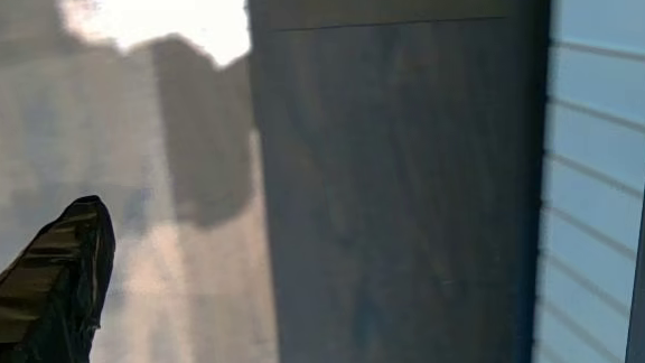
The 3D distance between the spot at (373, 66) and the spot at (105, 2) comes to 134 millimetres.
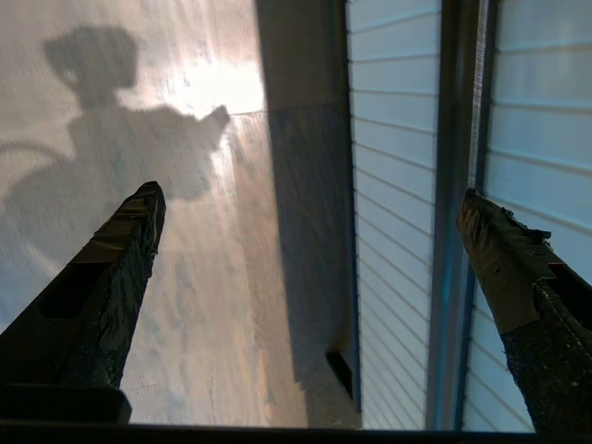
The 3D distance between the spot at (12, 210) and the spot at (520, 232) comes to 446 millimetres.
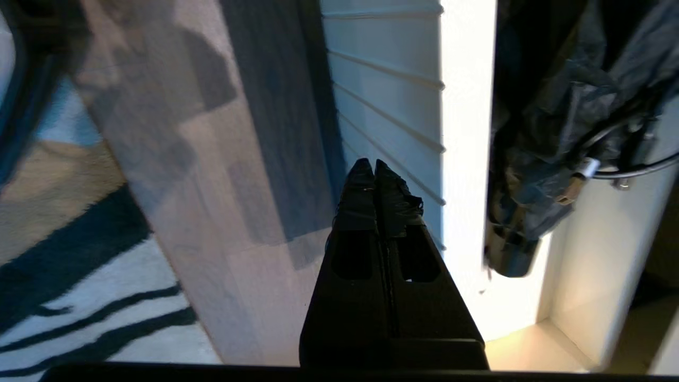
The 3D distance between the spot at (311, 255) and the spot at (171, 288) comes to 240 millimetres.
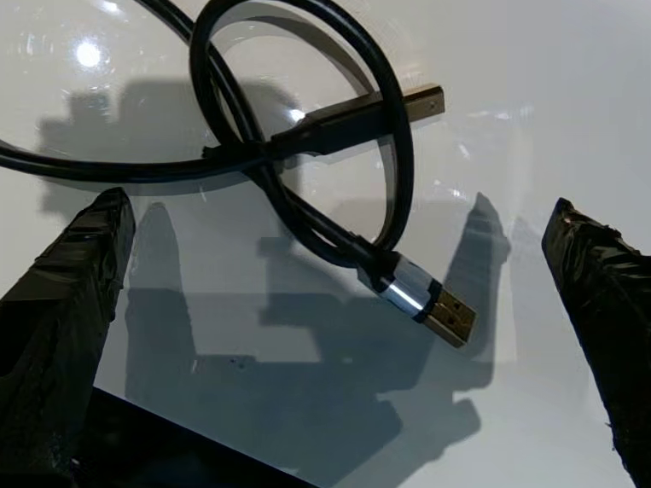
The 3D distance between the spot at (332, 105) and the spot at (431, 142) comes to 29 millimetres.
